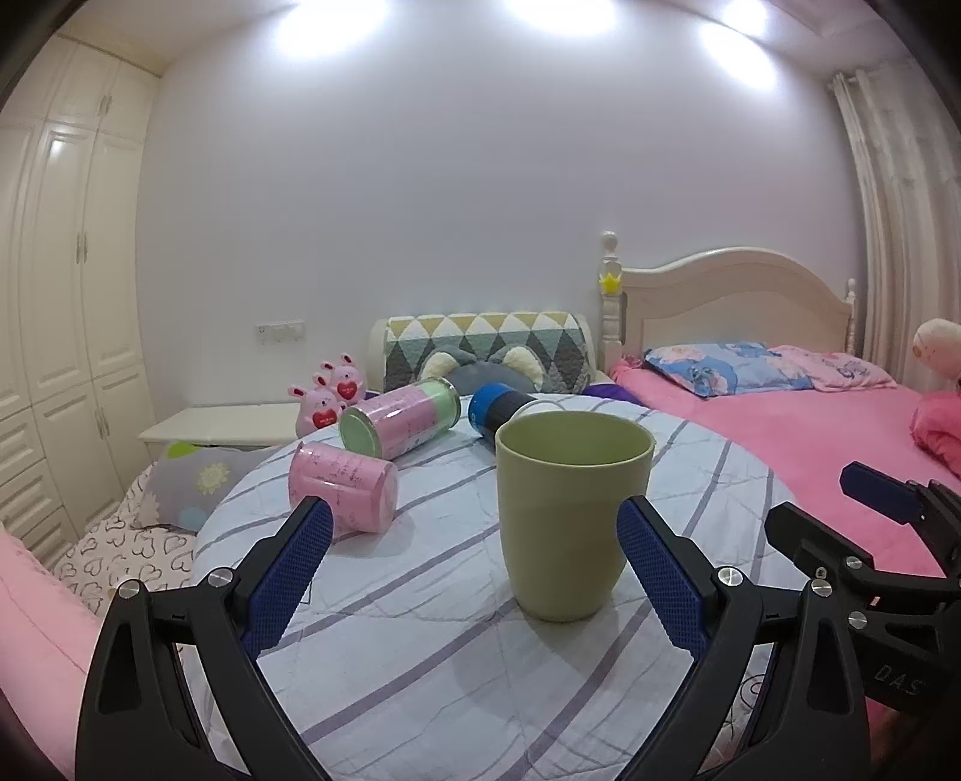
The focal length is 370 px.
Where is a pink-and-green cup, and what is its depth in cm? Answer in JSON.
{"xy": [400, 421], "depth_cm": 36.4}
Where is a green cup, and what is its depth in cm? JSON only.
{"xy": [568, 517], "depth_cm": 14.6}
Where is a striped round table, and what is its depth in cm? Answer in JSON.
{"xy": [421, 631], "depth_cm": 16.7}
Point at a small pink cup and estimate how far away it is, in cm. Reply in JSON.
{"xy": [343, 490], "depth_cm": 23.6}
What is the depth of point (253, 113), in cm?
104.2
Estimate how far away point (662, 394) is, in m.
1.018
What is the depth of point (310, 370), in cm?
140.5
